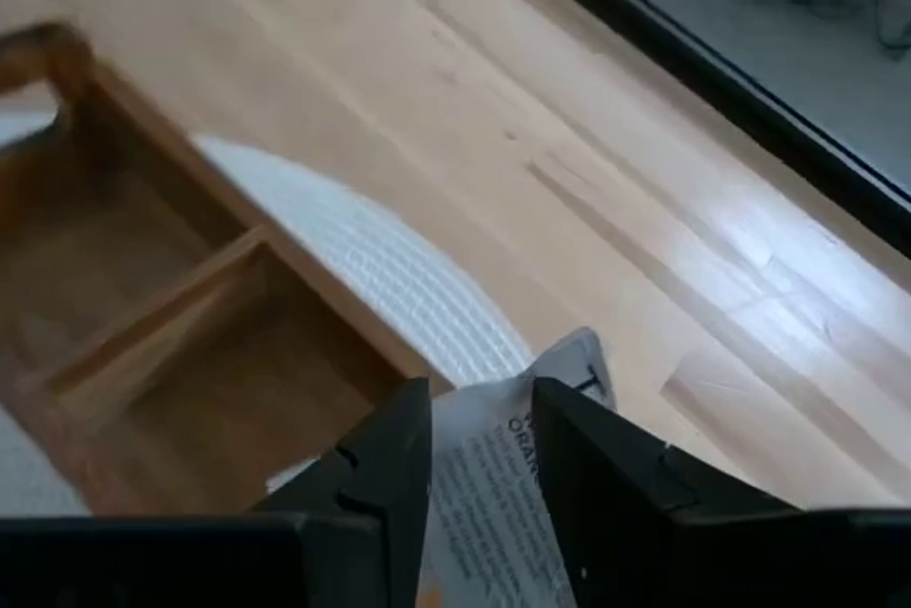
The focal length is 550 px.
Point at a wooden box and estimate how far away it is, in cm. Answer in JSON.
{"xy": [176, 348], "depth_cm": 15.7}
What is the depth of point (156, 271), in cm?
18.4
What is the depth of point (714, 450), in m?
0.213
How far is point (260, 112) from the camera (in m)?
0.244
